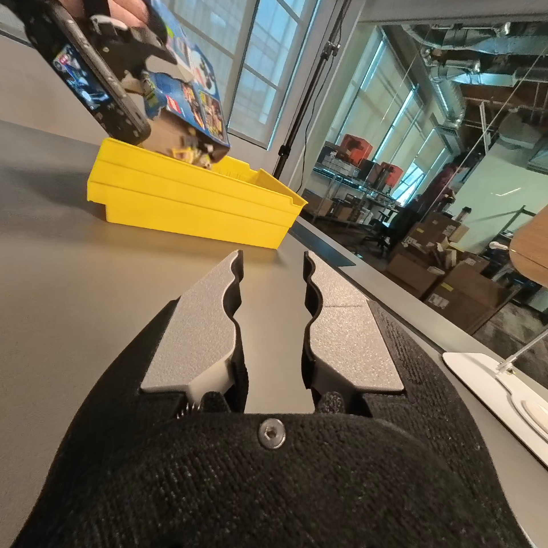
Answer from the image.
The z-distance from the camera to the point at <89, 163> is 0.44 metres.
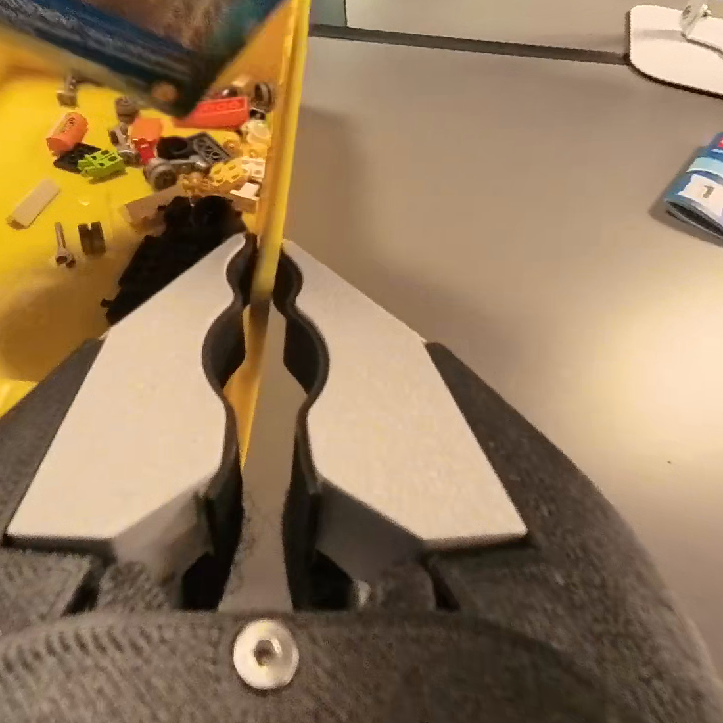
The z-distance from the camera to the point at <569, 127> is 0.38 metres.
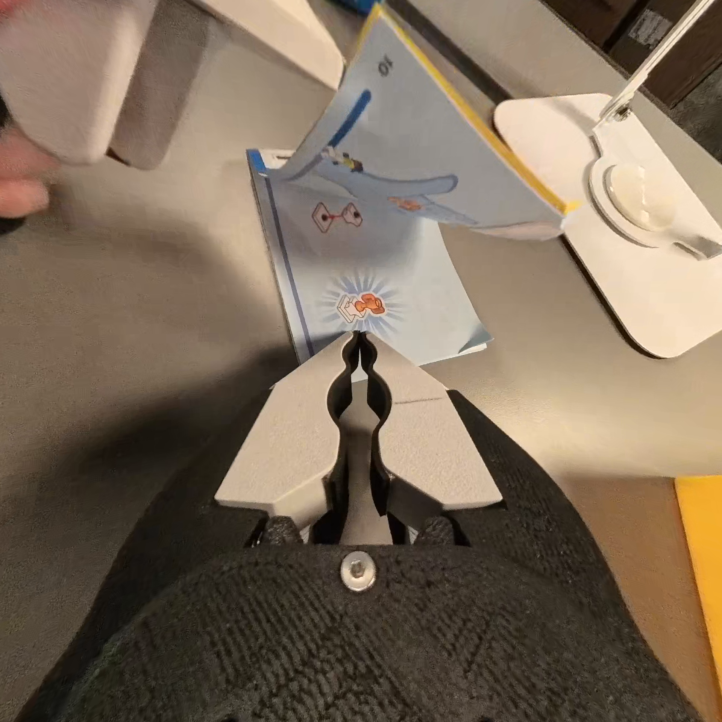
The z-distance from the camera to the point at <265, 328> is 0.15 metres.
